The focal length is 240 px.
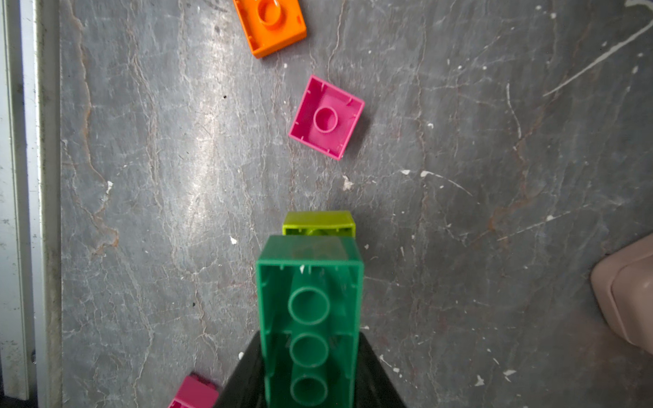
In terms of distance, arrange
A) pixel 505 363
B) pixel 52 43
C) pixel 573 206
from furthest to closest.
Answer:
pixel 505 363
pixel 573 206
pixel 52 43

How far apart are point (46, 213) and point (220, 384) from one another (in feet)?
0.61

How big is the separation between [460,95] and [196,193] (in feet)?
0.59

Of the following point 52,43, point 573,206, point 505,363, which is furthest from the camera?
point 505,363

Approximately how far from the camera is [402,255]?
0.18 m

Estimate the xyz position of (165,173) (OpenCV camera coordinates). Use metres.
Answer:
(-0.109, -0.020, 0.156)

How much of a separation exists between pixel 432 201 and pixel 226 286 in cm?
16.2

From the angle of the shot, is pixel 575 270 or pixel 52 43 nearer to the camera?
pixel 52 43

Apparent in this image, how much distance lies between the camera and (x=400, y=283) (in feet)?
0.60

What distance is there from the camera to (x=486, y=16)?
0.460ft

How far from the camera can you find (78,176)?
0.507ft

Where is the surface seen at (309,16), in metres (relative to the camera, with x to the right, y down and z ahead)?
(-0.010, -0.100, 0.136)

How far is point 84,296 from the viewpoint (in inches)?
7.01

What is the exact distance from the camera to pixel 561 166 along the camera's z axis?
0.16 metres

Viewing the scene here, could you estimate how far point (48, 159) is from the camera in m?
0.15

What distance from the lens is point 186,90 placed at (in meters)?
0.14

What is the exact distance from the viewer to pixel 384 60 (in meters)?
0.14

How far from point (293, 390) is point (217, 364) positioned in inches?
6.60

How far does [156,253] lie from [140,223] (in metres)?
0.02

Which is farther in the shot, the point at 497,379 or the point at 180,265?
the point at 497,379

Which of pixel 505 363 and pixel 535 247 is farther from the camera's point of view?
pixel 505 363

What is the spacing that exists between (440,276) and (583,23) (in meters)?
0.16

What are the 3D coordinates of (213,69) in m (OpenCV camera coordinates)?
(-0.069, -0.076, 0.141)
